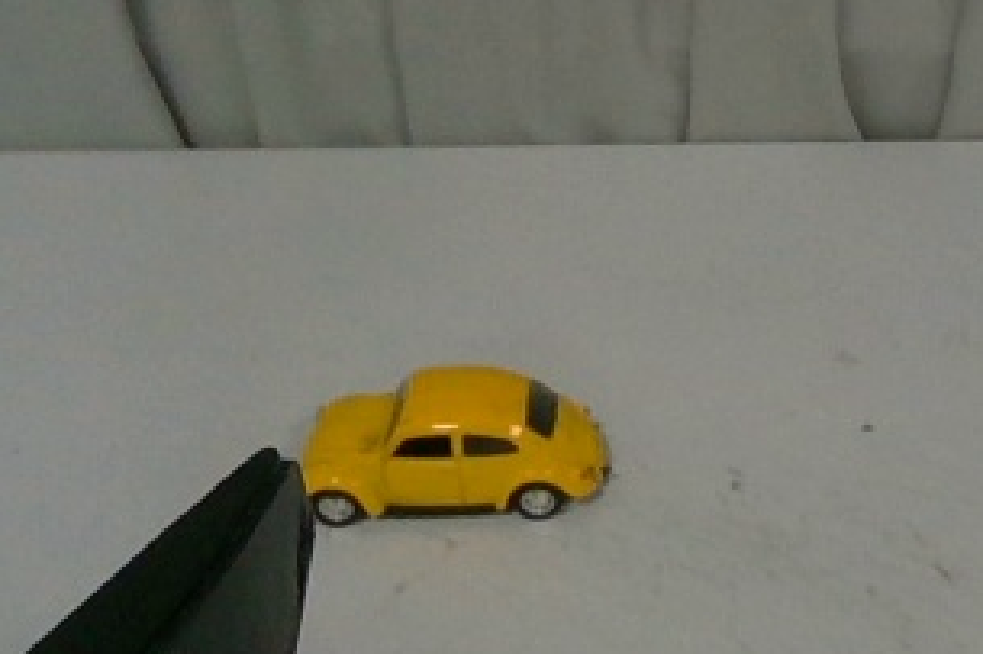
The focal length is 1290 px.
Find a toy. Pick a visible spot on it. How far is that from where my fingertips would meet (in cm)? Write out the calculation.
Where the fingertips would meet: at (765, 458), depth ≈ 10.0 cm
Toy: at (465, 436), depth ≈ 39.2 cm
Ahead = object depth − fingertip depth = 39.2 − 10.0 = 29.2 cm
Right of the fingertips ≈ -6.9 cm
Down from the fingertips ≈ 5.9 cm
Total distance = √(ahead² + right² + down²) = √(29.2² + (-6.9)² + 5.9²) = 30.6 cm
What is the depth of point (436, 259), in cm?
59.9
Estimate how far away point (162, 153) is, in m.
0.68
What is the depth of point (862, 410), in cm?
49.2
